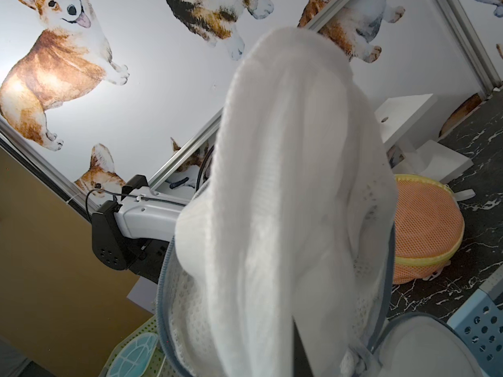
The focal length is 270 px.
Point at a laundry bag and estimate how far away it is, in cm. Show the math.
Pixel: (429, 217)
Edge pixels: (428, 276), (430, 179)
Apparent span = √((430 - 428)² + (276 - 179)²) = 97 px
True span ≈ 16.5 cm
Depth = focal length × true span / apparent span = 270 × 16.5 / 97 = 45.9 cm
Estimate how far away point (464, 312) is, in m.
0.305
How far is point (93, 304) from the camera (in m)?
1.036
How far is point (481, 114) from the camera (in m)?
0.654
